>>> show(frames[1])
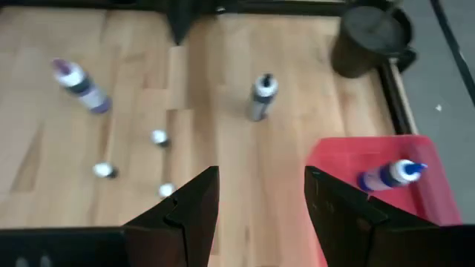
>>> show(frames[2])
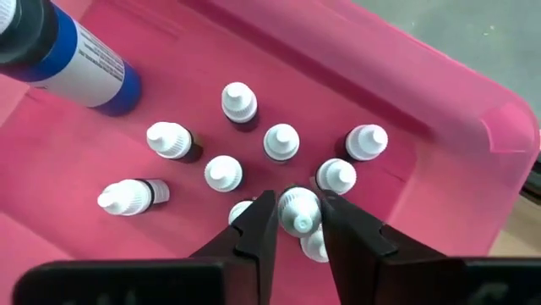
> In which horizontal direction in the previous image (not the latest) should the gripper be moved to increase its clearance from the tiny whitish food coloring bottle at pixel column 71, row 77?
right
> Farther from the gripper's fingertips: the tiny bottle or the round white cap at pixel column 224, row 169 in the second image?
tiny bottle
